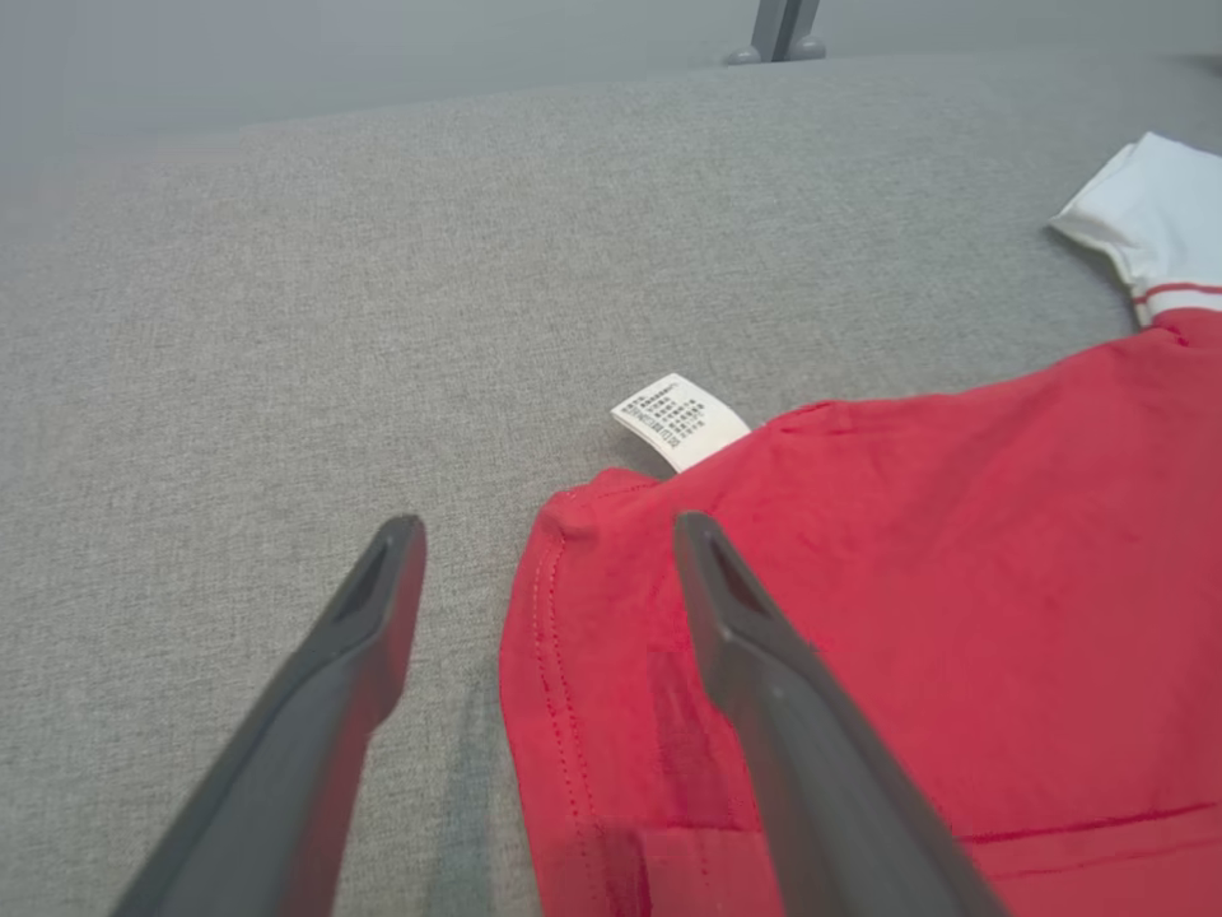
Would a 1.8 cm slot accommodate the label widthwise?
[A] Yes
[B] No
B
